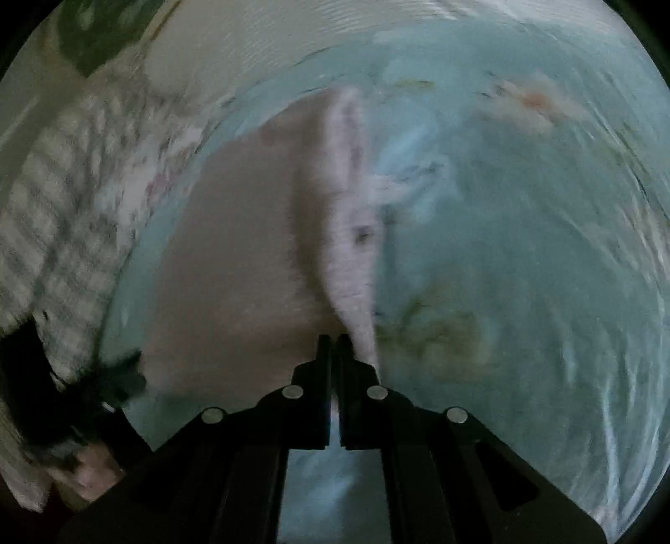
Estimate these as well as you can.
Depth estimate for pixel (139, 199), please. Measure in inches. Round it. Tell me briefly.
18 inches or so.
From this vantage point, how far off is pixel (441, 323) (inches)? Round it. Answer in a sentence.
I'd say 4 inches.
From this vantage point, how far off is pixel (298, 57) (inches)? Round it. Answer in a sentence.
I'd say 16 inches.
What's the distance from my viewpoint to pixel (266, 275) (inches)? Round it. Tell me briefly.
7 inches from the camera.
distance camera pixel (408, 146)
Measure in inches. Round it. Answer in a sentence.
I'd say 7 inches.
How far is pixel (242, 295) from where the picture was taken (inches)? Round it. Answer in a sentence.
I'd estimate 7 inches.
Pixel (143, 170) is how far from the camera (inches)? Round it. Answer in a sentence.
That's 18 inches.
Please give distance of pixel (441, 323) from pixel (242, 295). Measure in inches. Round it. Answer in a sentence.
It's about 5 inches.
